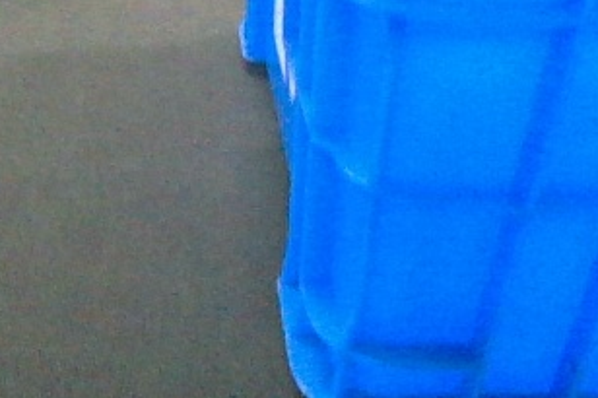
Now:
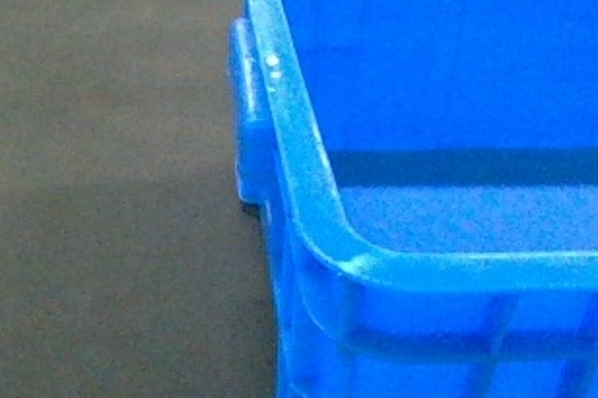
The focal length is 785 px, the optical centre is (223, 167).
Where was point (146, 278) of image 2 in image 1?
[139, 129]
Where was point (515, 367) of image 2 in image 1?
out of view
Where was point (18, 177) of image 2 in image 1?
[0, 45]
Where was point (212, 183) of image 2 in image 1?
[213, 51]
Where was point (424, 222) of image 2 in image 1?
hidden
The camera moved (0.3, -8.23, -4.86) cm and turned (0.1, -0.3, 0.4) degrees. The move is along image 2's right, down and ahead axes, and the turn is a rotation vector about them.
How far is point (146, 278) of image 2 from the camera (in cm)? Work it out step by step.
Match in image 1: (139, 129)
Lens distortion: small
Without the rotation = (139, 129) rotated by (-0.1, 0.3, -0.4) degrees = (143, 131)
Shift in y = 131 - 278 = -147 px
Pixels from centre = 131 - 167 = -36 px
Depth = (focal length · move down - pixels from centre · move ahead) / shift = (785 · (-8.23) - (-36) · (-4.86)) / (-147) = (-6460.55 - 174.96) / (-147) = -6635.51 / (-147) = 45.1 cm
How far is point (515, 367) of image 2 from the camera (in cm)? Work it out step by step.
Match in image 1: out of view, so can't triangulate
Depth ≈ 21.7 cm
